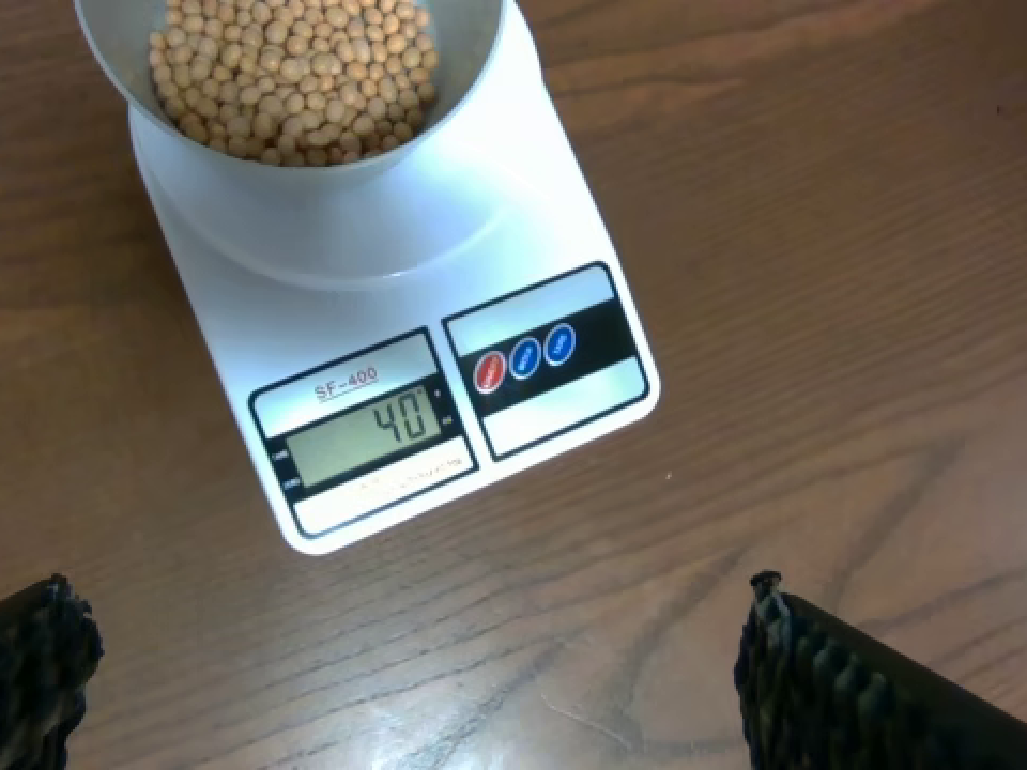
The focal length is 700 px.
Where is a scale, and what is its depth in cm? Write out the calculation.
Location: (409, 296)
Opposite edges: (203, 337), (587, 190)
Apparent size = sqrt((587 - 203)**2 + (337 - 190)**2) = 411 px
Physical size ~ 15.0 cm
Distance from the camera = focal length * physical size / apparent size = 700 * 15.0 / 411 = 25.5 cm
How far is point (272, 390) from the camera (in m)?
0.24
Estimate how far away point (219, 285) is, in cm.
23.8
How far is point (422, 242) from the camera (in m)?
0.24
